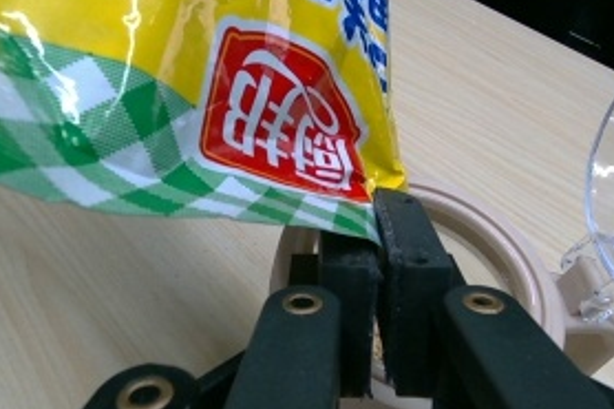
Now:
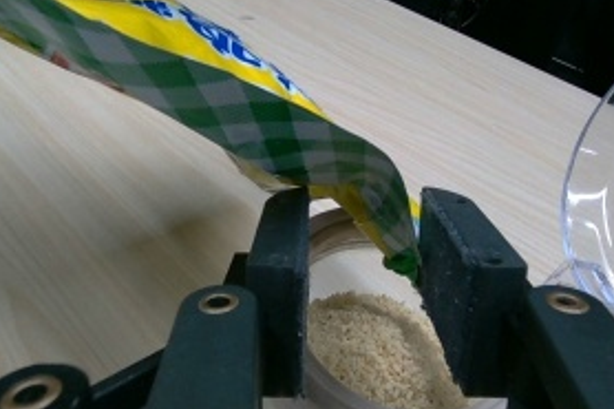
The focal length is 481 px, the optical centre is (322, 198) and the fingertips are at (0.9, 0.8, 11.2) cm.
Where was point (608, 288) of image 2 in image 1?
out of view
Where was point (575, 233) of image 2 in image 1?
[599, 205]
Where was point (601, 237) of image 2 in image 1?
out of view
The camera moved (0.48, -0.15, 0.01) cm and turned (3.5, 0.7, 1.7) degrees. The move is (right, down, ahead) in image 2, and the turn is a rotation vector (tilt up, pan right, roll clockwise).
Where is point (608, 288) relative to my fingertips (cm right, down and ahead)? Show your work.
Same point in image 1: out of view, so can't triangulate
Depth ~ 12.7 cm
Right of the camera = (x - centre x) * depth / focal length = (608 - 322) * 12.7 / 481 = 7.6 cm
Down from the camera = (y - centre y) * depth / focal length = (288 - 198) * 12.7 / 481 = 2.4 cm
From the fingertips = (right, down, depth) - fingertips = (7.6, 2.4, 12.7) - (0.9, 0.8, 11.2) = (6.7, 1.6, 1.5) cm
Would the fingertips close on that exact spot? no
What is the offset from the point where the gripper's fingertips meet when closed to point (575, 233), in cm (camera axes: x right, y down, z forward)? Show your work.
Same point in image 1: (599, 205)
Lens distortion: small
Corrected for the turn = (599, 205) rotated by (-3.5, -0.7, -1.7) degrees = (592, 226)
Disparity in x = 592 - 575 = 17 px
Pixels from centre = 592 - 322 = 270 px
Depth = (focal length * move right - pixels from centre * move ahead) / disparity = (481 * 0.48 - 270 * 0.01) / 17 = (230.88 - 2.7) / 17 = 228.18 / 17 = 13.4 cm
Right of the camera = (x - centre x) * depth / focal length = (575 - 322) * 13.4 / 481 = 7.0 cm
Down from the camera = (y - centre y) * depth / focal length = (233 - 198) * 13.4 / 481 = 1.0 cm
From the fingertips = (right, down, depth) - fingertips = (7.0, 1.0, 13.4) - (0.9, 0.8, 11.2) = (6.1, 0.2, 2.2) cm
Would the fingertips close on that exact spot? no
